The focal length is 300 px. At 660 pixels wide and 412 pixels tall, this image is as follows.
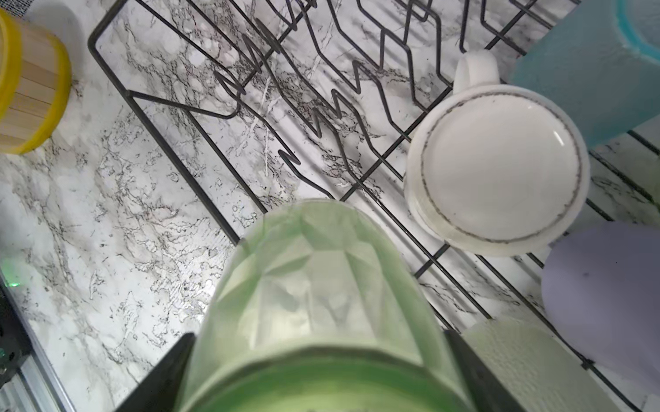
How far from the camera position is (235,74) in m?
0.310

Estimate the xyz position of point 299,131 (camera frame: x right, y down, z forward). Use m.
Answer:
(-0.031, -0.070, 0.287)

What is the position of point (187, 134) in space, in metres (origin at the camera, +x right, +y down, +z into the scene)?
(-0.161, -0.075, 0.321)

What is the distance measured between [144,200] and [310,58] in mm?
236

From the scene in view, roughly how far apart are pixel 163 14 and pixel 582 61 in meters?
0.410

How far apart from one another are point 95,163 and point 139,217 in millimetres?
96

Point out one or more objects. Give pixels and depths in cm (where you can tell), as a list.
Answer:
- teal cup [637,43]: 12.7 cm
- faceted green tumbler [308,277]
- lilac cup [647,317]: 14.4 cm
- white mug [495,171]: 14.8 cm

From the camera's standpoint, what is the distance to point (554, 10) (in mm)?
241

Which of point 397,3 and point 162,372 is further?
point 397,3

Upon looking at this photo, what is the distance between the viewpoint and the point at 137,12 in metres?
0.349

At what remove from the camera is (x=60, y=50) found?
1.177 ft

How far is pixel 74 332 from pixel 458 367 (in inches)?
16.76

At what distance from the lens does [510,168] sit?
0.146 meters

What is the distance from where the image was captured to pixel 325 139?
281 millimetres

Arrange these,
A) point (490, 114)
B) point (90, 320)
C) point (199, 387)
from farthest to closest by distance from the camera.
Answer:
1. point (90, 320)
2. point (490, 114)
3. point (199, 387)

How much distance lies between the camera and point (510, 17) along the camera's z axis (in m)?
0.248

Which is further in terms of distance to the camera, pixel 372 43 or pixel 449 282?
pixel 372 43

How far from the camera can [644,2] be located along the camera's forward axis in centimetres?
12.4
